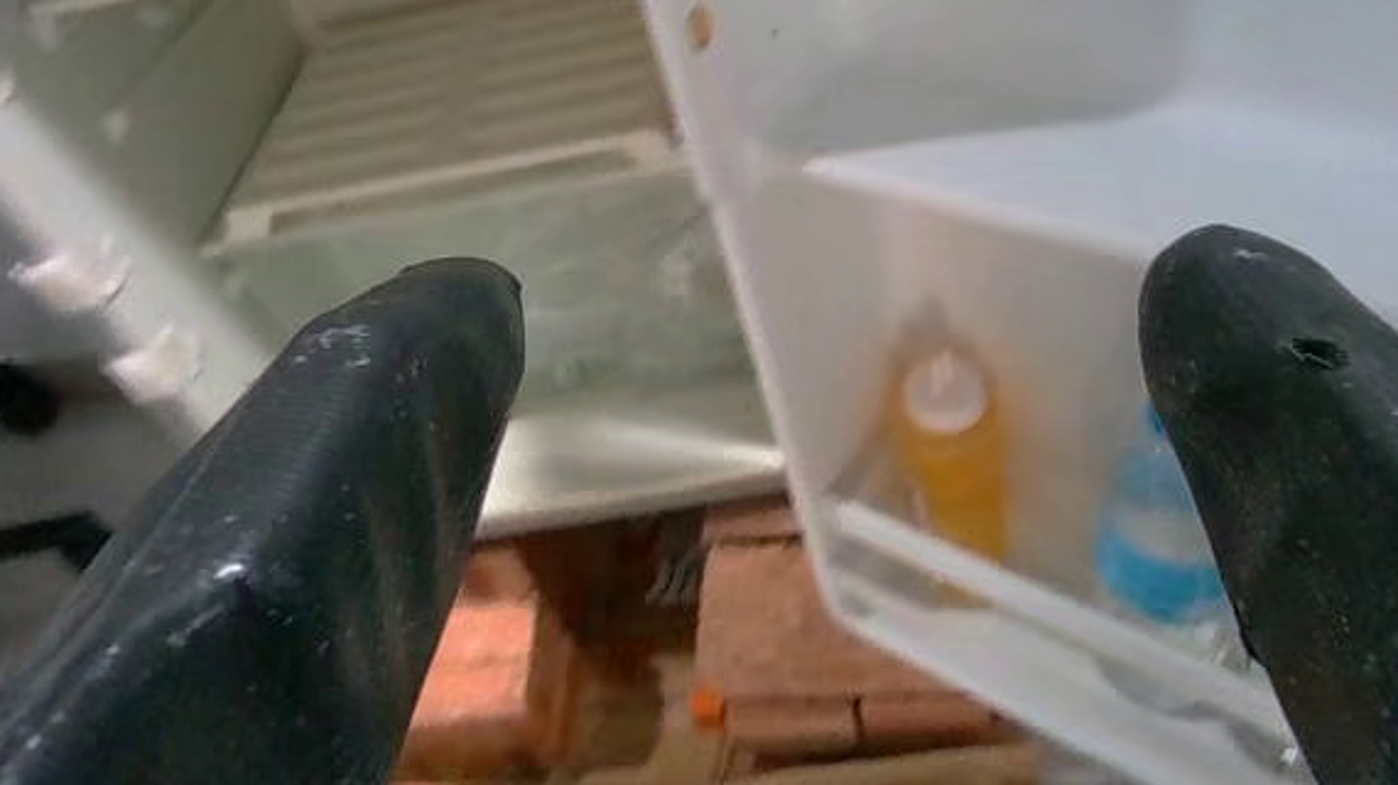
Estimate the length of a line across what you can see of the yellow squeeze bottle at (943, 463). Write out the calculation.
Actual size: about 5.2 cm
Edge pixels: (909, 475), (1006, 443)
Size in pixels = sqrt((1006 - 909)^2 + (475 - 443)^2) = 102 px
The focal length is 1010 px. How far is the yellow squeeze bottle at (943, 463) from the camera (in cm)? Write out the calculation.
Depth = focal length * actual size / size in pixels = 1010 * 5.2 / 102 = 51.5 cm
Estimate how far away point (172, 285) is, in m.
0.641
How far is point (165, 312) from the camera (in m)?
0.631
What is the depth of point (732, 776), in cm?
77.5
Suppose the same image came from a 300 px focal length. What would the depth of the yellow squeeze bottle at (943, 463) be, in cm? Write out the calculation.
Depth = focal length * actual size / size in pixels = 300 * 5.2 / 102 = 15.3 cm
